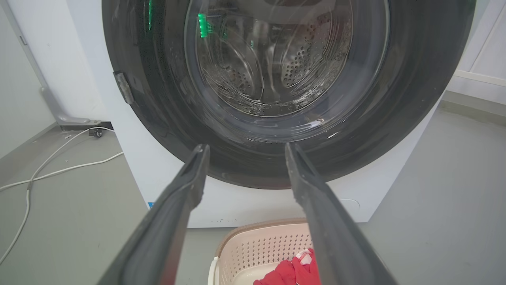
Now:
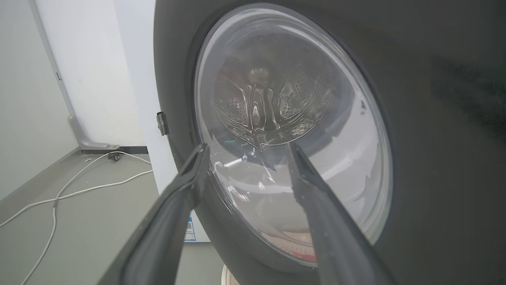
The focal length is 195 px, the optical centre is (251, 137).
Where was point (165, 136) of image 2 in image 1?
[132, 102]
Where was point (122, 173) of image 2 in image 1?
[104, 151]
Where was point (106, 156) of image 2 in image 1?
[87, 132]
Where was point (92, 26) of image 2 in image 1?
out of view
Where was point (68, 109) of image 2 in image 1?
[39, 79]
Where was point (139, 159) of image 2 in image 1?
hidden
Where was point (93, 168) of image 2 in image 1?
[72, 145]
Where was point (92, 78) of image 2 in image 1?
[61, 41]
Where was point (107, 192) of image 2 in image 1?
[87, 172]
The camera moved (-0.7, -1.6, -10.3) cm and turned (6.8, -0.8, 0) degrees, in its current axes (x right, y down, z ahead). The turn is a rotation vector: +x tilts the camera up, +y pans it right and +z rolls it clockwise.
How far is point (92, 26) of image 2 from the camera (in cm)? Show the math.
In image 1: out of view, so can't triangulate
Depth by eye ≈ 82.0 cm
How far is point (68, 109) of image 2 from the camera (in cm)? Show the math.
In image 1: (39, 79)
Lens distortion: too large to triangulate
Depth by eye ≈ 99.1 cm
